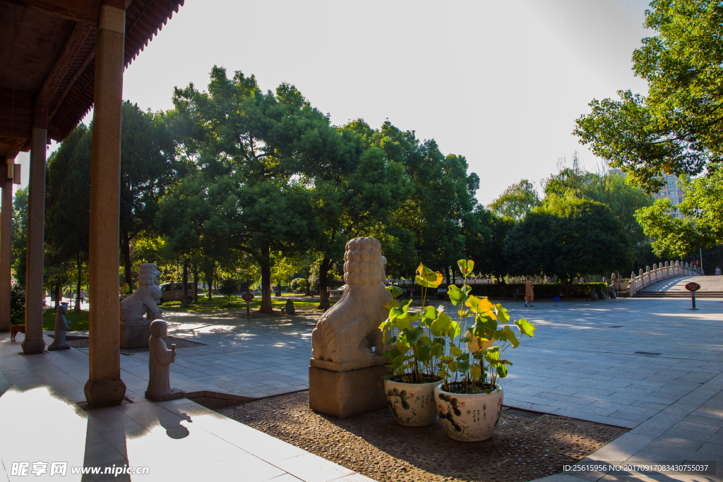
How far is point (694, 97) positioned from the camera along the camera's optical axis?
32.8 ft

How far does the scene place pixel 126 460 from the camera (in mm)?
3348

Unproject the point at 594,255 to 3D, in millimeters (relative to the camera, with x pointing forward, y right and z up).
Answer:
(25938, 14160, -902)

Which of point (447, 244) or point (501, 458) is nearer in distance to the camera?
point (501, 458)

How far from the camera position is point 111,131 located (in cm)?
491

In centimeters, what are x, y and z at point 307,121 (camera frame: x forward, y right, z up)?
(1861, -236, 524)

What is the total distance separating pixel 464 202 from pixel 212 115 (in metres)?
16.9

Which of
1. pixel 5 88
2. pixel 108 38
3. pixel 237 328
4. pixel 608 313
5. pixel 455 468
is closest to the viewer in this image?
pixel 455 468

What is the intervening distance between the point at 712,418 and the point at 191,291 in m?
31.9

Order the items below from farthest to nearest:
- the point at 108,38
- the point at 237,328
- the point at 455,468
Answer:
the point at 237,328, the point at 108,38, the point at 455,468

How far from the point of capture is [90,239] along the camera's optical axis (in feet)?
16.2

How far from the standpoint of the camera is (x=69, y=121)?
9.22 m

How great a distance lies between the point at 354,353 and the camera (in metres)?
4.79

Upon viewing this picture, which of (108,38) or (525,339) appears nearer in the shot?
(108,38)

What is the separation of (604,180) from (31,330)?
142 ft

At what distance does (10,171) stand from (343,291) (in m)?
10.9

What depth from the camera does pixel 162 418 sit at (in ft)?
14.5

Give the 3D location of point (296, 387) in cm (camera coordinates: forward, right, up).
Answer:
(608, -93, -210)

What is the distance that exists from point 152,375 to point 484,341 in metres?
3.99

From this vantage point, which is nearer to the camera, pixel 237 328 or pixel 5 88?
pixel 5 88

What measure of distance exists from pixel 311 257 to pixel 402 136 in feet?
27.7

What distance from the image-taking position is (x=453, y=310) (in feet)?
67.6

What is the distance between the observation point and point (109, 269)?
4840 mm
